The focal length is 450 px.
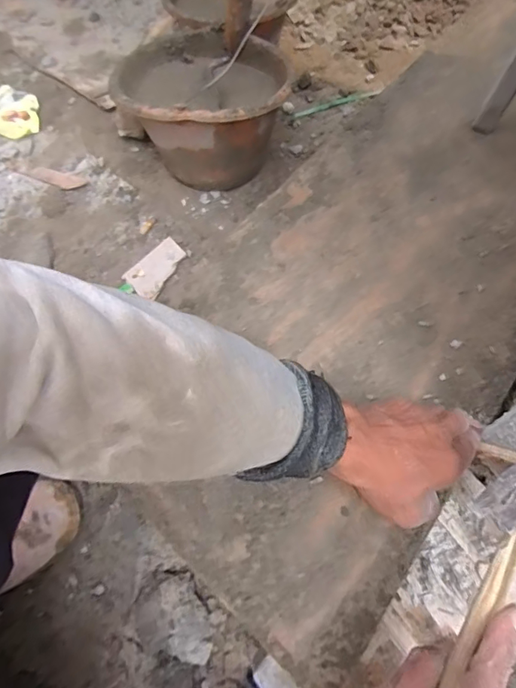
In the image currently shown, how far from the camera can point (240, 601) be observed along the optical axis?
17.34 inches

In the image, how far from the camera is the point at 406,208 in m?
0.559

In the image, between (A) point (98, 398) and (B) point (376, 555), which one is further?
(B) point (376, 555)

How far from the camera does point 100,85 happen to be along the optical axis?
2.522 feet

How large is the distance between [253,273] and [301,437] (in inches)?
10.58

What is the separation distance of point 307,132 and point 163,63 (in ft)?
0.885

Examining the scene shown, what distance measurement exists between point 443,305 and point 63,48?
93.7 centimetres

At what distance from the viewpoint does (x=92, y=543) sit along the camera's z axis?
59.0 centimetres

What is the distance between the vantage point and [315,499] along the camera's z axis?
463 mm

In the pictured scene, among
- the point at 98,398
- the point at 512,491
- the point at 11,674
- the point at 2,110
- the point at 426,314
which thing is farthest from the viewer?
the point at 2,110

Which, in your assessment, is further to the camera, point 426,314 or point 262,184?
point 262,184

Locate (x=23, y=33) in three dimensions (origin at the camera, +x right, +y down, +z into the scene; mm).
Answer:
(-518, -684, 888)

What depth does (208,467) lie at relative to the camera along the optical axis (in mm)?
324

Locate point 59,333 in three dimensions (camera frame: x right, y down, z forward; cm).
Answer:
(-10.0, -0.9, 24.1)

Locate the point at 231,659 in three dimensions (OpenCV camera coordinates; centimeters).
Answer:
(-2.3, 31.6, 56.8)

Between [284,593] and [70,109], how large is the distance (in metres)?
0.827

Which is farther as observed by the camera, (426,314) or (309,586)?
(426,314)

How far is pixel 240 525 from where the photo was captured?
461 millimetres

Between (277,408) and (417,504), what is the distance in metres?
0.149

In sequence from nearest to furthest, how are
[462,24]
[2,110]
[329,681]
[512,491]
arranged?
[512,491] < [329,681] < [462,24] < [2,110]

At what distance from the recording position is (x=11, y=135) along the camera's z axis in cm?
78.7

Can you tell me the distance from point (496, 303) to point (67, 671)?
1.970 feet

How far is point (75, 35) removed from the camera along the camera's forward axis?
892 mm
